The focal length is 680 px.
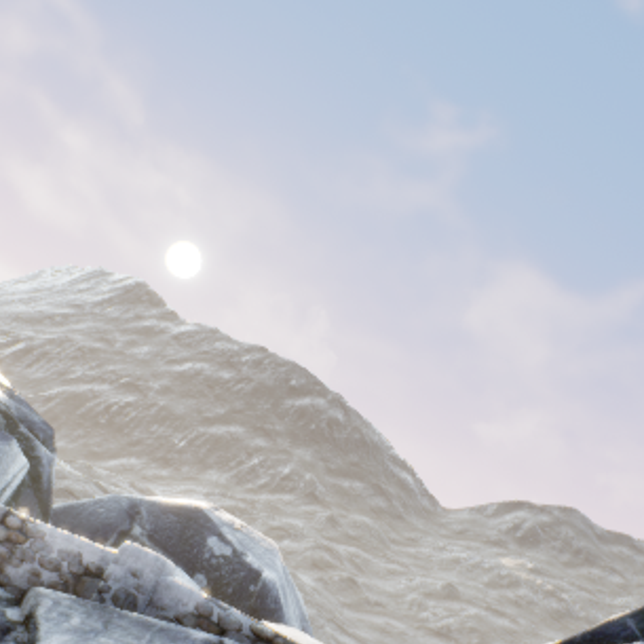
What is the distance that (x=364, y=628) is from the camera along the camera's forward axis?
147 feet

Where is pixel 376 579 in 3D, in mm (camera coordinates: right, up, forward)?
(5195, -24828, 61030)

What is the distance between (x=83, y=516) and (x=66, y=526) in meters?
0.56

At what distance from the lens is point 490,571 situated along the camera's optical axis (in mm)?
75116

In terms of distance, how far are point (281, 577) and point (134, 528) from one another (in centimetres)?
454

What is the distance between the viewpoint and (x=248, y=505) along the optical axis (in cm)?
6809

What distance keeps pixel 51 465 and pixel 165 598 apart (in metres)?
11.4

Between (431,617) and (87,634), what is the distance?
174ft

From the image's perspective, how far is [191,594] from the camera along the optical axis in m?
8.68

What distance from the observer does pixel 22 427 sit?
58.0 feet

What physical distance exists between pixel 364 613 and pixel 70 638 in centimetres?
4636

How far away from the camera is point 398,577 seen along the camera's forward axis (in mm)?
64620

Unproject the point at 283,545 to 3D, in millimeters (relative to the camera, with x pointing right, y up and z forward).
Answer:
(-3465, -20582, 58354)

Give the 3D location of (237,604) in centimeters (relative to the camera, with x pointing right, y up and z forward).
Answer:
(-227, -766, 1699)

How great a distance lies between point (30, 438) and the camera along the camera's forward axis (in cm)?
1787

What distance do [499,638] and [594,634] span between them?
5508 centimetres

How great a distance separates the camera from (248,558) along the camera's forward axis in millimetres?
17914

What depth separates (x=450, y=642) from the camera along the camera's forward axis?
50.2m
